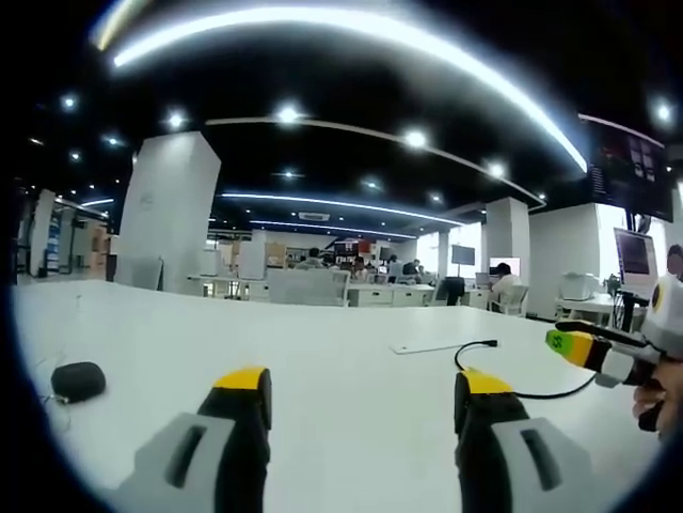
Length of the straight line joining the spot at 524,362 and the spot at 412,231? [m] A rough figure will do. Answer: About 5.86 metres.
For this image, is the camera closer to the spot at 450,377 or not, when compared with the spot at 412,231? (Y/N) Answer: Y.
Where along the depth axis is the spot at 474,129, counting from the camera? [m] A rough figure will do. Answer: About 2.37 metres.
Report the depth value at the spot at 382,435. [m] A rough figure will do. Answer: About 0.20 metres.
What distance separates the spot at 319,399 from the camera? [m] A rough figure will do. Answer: About 0.27 metres.
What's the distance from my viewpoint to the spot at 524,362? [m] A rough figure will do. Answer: About 0.36 metres.
